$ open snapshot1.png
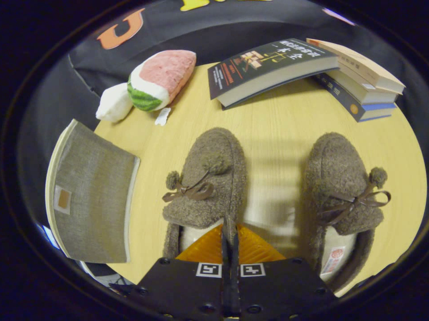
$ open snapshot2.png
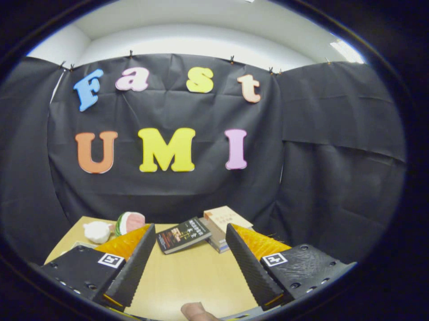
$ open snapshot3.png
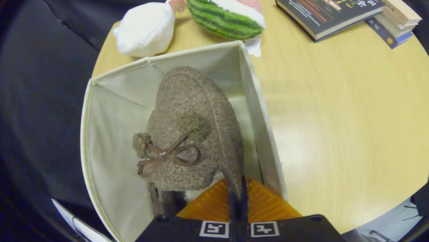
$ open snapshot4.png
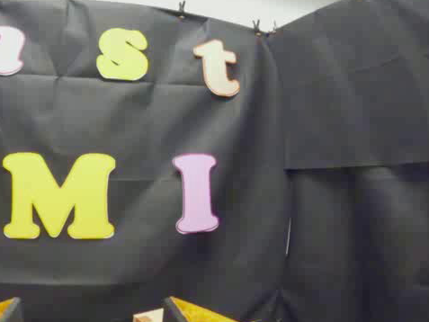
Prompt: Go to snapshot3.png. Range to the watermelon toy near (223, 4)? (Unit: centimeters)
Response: ~22 centimetres.

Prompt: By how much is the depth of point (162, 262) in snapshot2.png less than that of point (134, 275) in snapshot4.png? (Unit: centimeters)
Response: 40 centimetres.

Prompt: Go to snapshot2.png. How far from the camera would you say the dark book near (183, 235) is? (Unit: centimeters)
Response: ~59 centimetres.

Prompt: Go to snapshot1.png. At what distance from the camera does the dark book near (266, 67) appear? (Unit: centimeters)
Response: ~19 centimetres.

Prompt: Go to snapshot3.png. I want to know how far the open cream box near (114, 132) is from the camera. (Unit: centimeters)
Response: ~20 centimetres.

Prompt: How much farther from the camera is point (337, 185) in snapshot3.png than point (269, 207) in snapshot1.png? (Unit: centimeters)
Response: 5 centimetres.

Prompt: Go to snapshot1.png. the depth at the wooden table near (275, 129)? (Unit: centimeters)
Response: ~21 centimetres.

